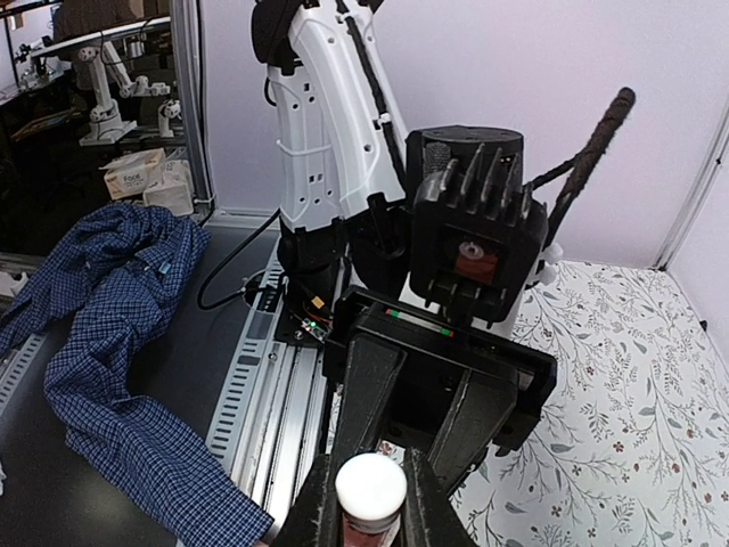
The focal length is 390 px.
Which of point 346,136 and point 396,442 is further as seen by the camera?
point 346,136

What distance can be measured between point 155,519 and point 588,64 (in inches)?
34.19

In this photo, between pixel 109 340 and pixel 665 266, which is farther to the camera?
pixel 665 266

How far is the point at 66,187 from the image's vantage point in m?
2.239

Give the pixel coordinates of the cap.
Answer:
(369, 487)

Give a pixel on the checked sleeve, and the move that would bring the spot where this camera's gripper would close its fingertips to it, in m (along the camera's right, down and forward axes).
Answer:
(113, 433), offset (-0.270, 0.120, 0.234)

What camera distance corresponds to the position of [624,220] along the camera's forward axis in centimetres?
69.7

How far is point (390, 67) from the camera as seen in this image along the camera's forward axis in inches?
22.10

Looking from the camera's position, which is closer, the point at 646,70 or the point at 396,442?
the point at 396,442

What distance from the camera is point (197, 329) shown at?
1.696 ft

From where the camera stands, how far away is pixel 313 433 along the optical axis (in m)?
0.417

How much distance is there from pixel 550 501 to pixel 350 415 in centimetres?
38.1

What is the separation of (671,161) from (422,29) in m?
0.556

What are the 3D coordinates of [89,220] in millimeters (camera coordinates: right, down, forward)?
(-507, -93, 584)

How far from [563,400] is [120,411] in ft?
1.841

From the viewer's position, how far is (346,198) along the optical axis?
28.0 centimetres

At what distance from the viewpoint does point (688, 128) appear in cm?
54.1

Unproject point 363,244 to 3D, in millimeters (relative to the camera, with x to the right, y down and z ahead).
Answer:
(-2, -19, 279)

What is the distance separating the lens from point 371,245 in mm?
272
